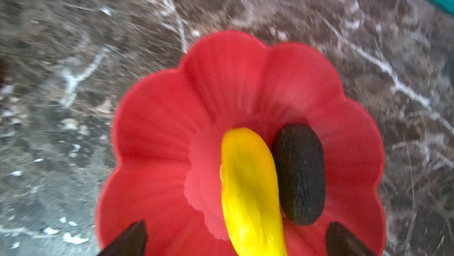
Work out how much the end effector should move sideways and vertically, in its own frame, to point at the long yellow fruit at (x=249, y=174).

Right 14 mm and down 28 mm.

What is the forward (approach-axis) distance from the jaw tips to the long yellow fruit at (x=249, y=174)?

Approx. 68 mm.

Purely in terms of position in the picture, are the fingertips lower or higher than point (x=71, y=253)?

Higher.

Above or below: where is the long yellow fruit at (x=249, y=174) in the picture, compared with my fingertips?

Above.

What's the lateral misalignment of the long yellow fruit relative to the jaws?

Right 14 mm.

